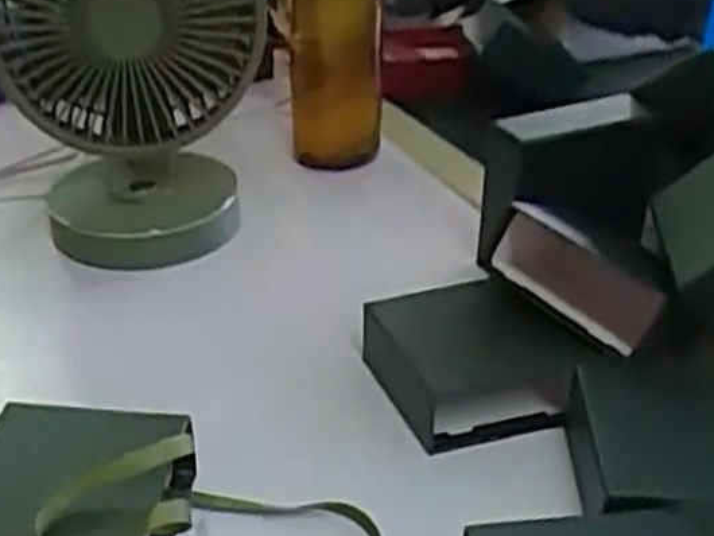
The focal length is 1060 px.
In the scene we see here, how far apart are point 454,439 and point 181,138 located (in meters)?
0.292

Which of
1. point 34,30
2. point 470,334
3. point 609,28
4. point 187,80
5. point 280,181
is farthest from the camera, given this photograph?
point 609,28

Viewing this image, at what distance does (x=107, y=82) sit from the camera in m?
0.673

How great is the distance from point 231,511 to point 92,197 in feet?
0.964

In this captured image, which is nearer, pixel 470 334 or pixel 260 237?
pixel 470 334

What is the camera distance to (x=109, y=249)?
0.640m

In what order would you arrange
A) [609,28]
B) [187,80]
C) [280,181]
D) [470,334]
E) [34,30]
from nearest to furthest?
1. [470,334]
2. [34,30]
3. [187,80]
4. [280,181]
5. [609,28]

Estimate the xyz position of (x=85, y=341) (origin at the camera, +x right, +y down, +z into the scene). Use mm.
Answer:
(-182, 48, 695)

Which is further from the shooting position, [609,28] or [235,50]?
[609,28]

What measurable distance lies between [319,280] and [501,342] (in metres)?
0.172

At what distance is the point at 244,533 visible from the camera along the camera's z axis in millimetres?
462

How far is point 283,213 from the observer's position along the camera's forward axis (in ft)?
2.443

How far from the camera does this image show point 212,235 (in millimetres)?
679

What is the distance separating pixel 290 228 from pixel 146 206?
0.375ft

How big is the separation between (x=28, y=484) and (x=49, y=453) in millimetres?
20

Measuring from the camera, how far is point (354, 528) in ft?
1.488

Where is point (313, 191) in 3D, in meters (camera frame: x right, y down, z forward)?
(-0.032, -0.054, 0.769)

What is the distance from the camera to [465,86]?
3.035 feet

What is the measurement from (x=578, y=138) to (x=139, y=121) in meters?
0.279

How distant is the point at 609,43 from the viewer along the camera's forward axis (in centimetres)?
100.0

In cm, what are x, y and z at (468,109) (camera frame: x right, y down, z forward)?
(9.3, -13.4, 95.4)

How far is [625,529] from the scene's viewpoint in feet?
1.383

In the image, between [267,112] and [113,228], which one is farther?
[267,112]
